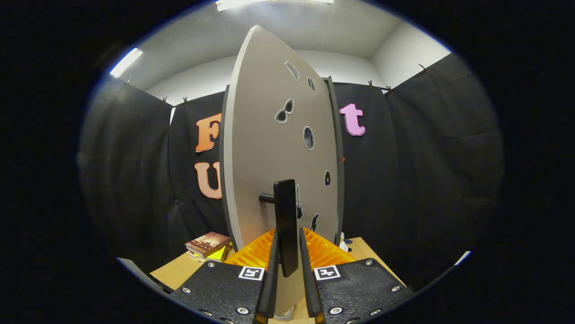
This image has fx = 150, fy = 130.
Query: Find the distance between the spot at (179,145) and the camera. Measure in mm.
Result: 921
Query: How far away from the viewer does the spot at (412,130) sit? Measure in mm.
Result: 745
Query: camera to the spot at (391,106) distance pls
Measure in mm.
Result: 909
Query: I'd like to know how much farther the spot at (380,228) is than the spot at (259,252) from where the camera is. Measure in mm.
Result: 801
Query: Depth estimate for the spot at (204,177), please. Measure in mm.
Result: 928
